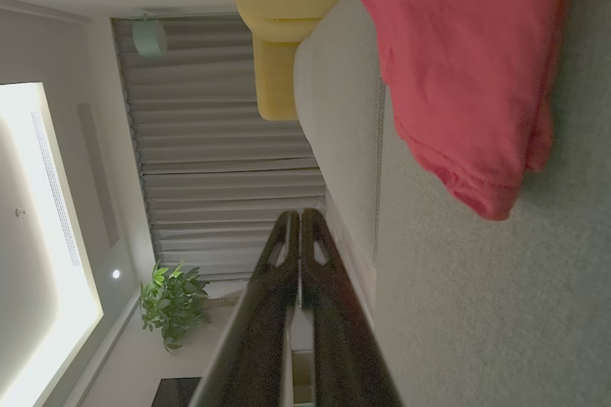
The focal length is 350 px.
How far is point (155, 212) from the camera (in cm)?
402.8
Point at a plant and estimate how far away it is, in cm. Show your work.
Location: (173, 294)
Opposite edges: (148, 329), (198, 271)
Size in pixels = sqrt((198 - 148)**2 + (329 - 271)**2) = 77 px
Real size ~ 71.1 cm
Depth = focal length * real size / size in pixels = 350 * 71.1 / 77 = 323.2 cm
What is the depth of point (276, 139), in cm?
381.0
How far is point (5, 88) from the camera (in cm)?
236.6
